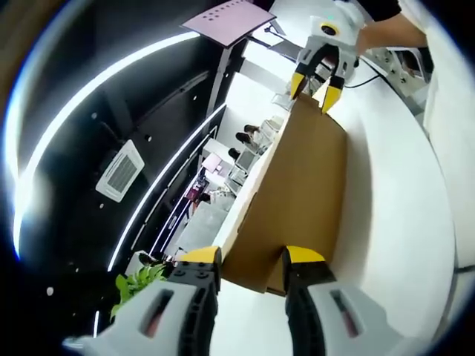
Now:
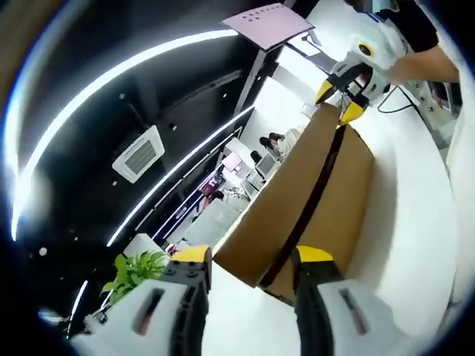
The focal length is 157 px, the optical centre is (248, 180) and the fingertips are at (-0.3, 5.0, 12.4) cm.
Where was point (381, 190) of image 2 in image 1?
[355, 167]
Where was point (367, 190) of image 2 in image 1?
[343, 170]
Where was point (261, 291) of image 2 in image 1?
[255, 292]
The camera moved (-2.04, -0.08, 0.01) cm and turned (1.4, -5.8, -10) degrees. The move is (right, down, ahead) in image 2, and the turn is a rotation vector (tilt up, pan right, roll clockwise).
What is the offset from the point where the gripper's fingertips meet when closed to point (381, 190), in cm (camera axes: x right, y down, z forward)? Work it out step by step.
In image 1: (355, 167)
Lens distortion: too large to triangulate
Estimated depth: about 17.5 cm
Right of the camera: about 20.2 cm
Down from the camera: about 1.6 cm
From the fingertips = (right, down, depth) - fingertips = (20.2, 1.6, 17.5) - (-0.3, 5.0, 12.4) = (20.5, -3.4, 5.1) cm
Between the fingers? no
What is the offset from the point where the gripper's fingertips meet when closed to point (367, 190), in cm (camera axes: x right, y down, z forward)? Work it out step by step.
In image 1: (343, 170)
Lens distortion: too large to triangulate
Estimated depth: about 19.4 cm
Right of the camera: about 18.6 cm
Down from the camera: about 1.5 cm
From the fingertips = (right, down, depth) - fingertips = (18.6, 1.5, 19.4) - (-0.3, 5.0, 12.4) = (18.9, -3.5, 7.0) cm
Between the fingers? no
